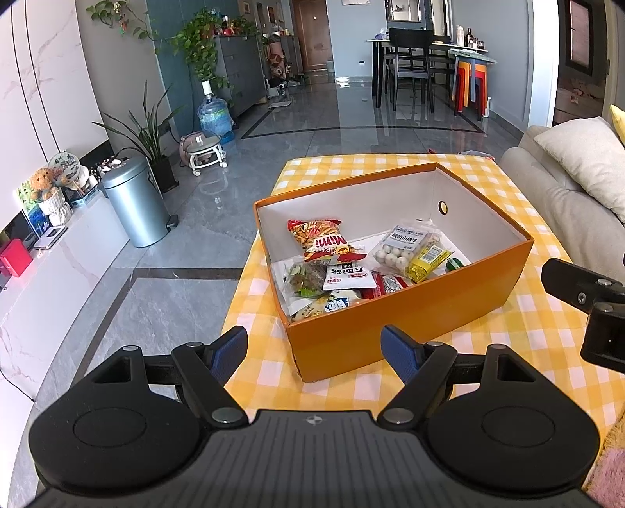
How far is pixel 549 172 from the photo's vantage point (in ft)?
2.113

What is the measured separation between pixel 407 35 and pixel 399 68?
0.490 metres

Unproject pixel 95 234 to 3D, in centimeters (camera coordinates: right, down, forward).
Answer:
(-102.7, -12.3, 107.7)

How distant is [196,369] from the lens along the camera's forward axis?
0.259 feet

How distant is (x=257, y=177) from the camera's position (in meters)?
1.628

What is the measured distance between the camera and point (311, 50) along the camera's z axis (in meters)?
4.486

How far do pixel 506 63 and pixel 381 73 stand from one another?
1372 mm

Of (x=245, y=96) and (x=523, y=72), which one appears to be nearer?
(x=523, y=72)

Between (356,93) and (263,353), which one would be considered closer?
(263,353)

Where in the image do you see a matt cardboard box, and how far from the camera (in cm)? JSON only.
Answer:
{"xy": [409, 312], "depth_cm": 25.9}

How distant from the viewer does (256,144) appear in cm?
208.0

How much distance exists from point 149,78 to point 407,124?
2.080 metres

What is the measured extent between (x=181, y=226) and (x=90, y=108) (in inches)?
37.58

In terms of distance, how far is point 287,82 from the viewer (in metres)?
4.069

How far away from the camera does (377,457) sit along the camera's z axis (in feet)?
0.153

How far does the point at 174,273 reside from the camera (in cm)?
107.3

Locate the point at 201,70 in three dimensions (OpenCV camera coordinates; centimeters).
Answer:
(-98.5, -165.8, 199.8)

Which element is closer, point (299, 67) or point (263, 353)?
point (263, 353)
